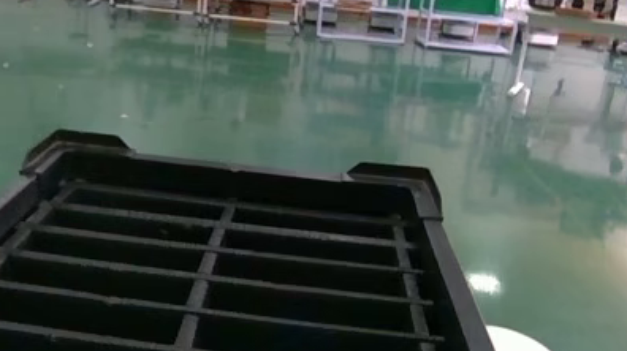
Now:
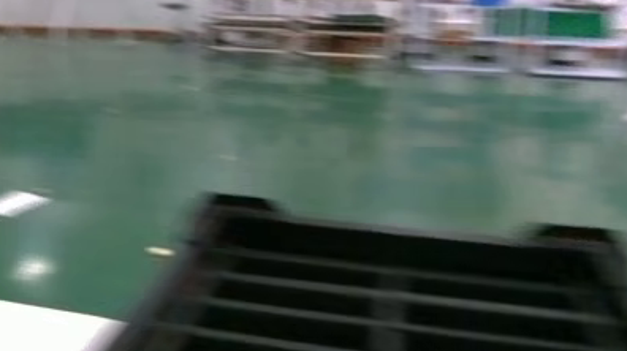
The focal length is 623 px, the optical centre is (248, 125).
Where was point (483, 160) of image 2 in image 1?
[374, 125]
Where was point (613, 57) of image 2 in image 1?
[497, 34]
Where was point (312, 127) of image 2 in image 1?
[213, 89]
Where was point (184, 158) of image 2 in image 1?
[80, 116]
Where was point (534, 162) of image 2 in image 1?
[420, 128]
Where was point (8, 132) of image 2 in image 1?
out of view
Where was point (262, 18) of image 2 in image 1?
out of view
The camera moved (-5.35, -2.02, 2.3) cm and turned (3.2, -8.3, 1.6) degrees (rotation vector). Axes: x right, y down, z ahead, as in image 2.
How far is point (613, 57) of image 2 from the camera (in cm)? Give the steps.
In image 1: (497, 34)
Lens distortion: small
Corrected for the turn = (497, 34) rotated by (-3.2, 8.3, -1.6) degrees = (604, 55)
Parallax in x = 604 - 613 = -9 px, too small to triangulate
Depth ≈ 531.0 cm
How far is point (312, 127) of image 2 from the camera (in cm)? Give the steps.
In image 1: (213, 89)
Lens distortion: small
Corrected for the turn = (213, 89) rotated by (-3.2, 8.3, -1.6) degrees = (303, 124)
Parallax in x = 303 - 312 = -9 px, too small to triangulate
Depth ≈ 386.3 cm
